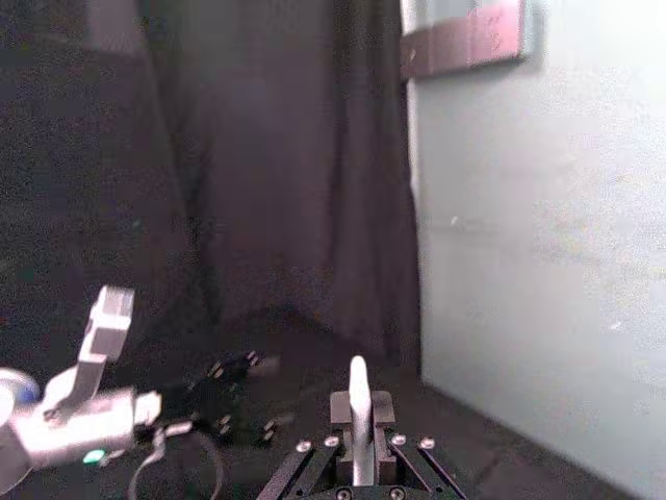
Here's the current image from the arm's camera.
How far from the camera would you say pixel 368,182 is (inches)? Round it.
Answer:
36 in
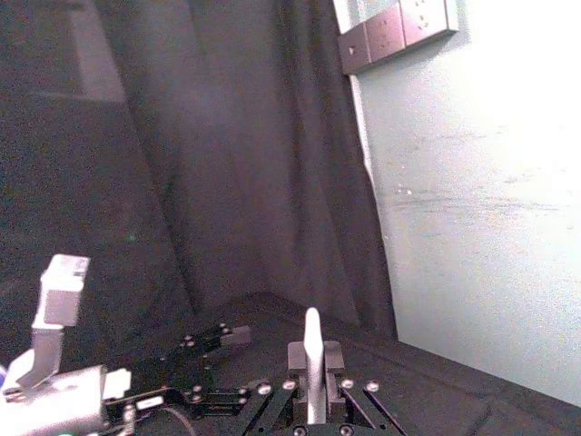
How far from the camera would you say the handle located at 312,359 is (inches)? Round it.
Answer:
6 in
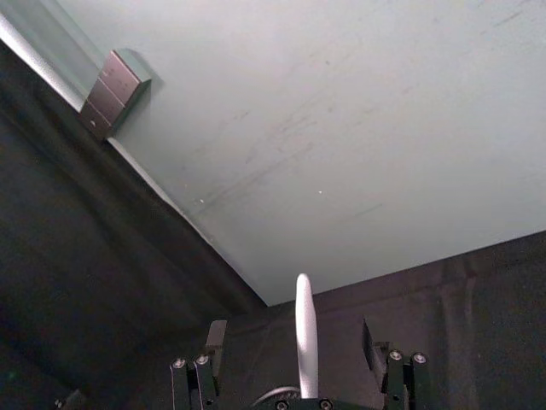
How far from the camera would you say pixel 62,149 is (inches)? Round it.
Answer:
35 in
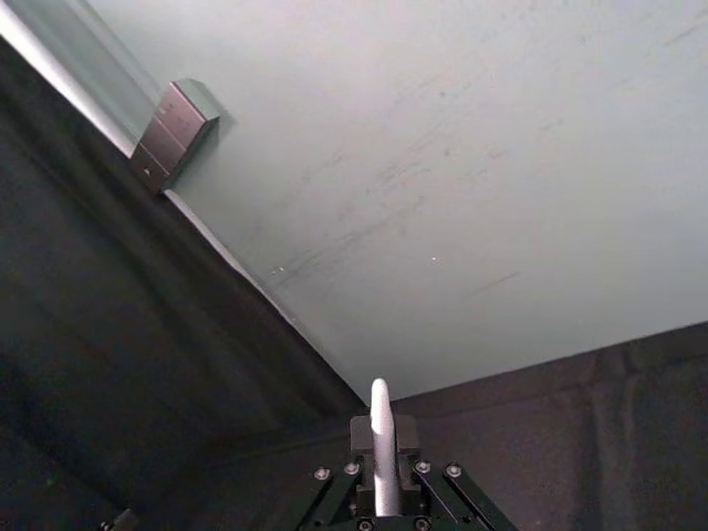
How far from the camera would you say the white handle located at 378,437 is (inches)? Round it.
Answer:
6 in
